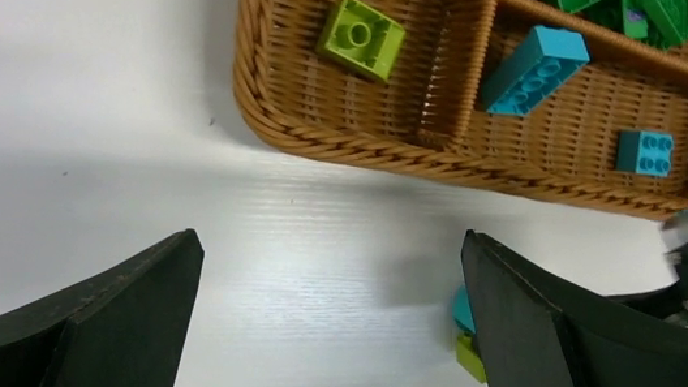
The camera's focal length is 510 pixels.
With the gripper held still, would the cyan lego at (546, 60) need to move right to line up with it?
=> No
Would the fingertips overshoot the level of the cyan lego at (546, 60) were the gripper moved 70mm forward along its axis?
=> No
